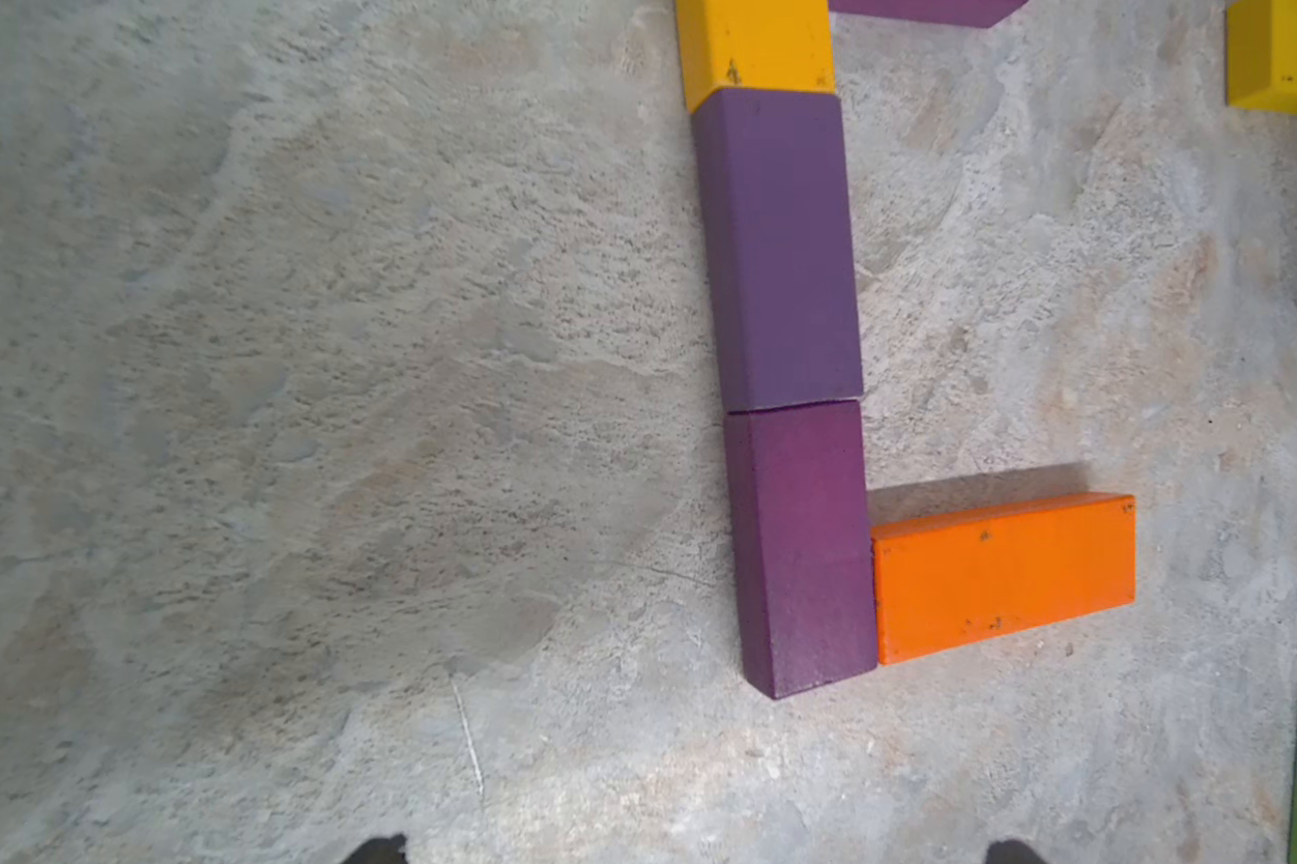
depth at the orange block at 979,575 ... 16.8 cm.
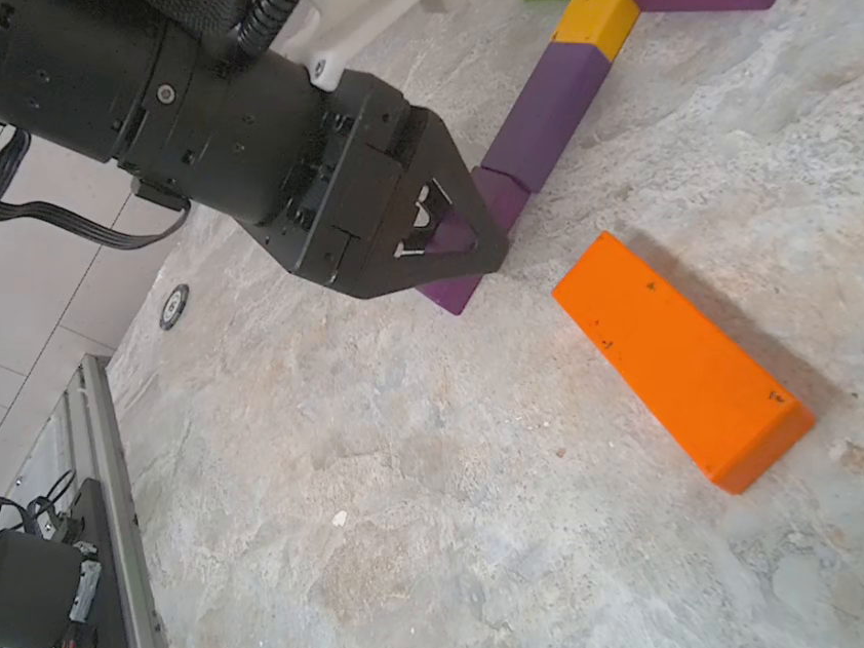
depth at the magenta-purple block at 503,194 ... 29.7 cm.
